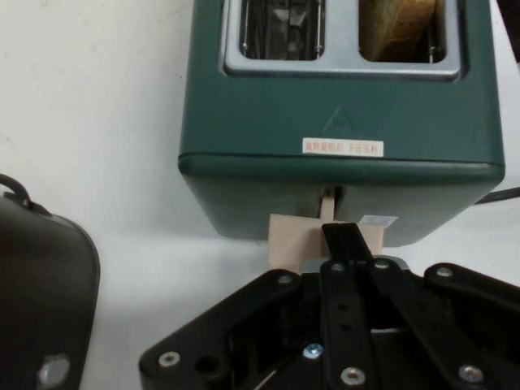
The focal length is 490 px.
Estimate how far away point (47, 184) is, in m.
0.35
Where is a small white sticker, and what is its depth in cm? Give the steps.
Pixel: (342, 147)
Edges: (302, 145), (382, 149)
Apparent span = √((382 - 302)² + (149 - 145)²) = 80 px
Physical span ≈ 3.0 cm
Depth = focal length · physical span / apparent span = 490 · 3.0 / 80 = 18.4 cm
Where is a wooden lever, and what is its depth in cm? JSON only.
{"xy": [294, 239], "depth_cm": 22.0}
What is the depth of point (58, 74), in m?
0.38
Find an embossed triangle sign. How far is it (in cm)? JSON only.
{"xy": [341, 124], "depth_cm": 18.9}
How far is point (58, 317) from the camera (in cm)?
27.6
